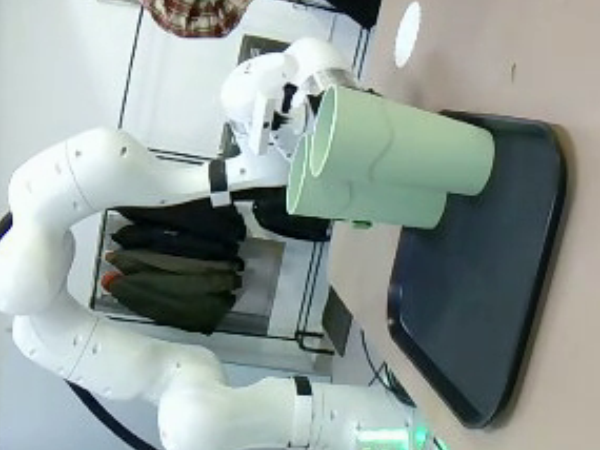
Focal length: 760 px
[INFO] the surface at column 401, row 53 z distance from camera: 1.07m.
[INFO] real distance the surface at column 401, row 53 to the surface at column 234, row 339: 3.82m.
[INFO] estimated depth of the surface at column 289, row 249: 4.89m.
[INFO] the surface at column 234, row 339 depth: 4.73m.
[INFO] the surface at column 165, row 110 depth (from camera): 4.43m.
[INFO] 3D distance between the surface at column 150, row 299 and the surface at column 165, row 110: 1.11m.
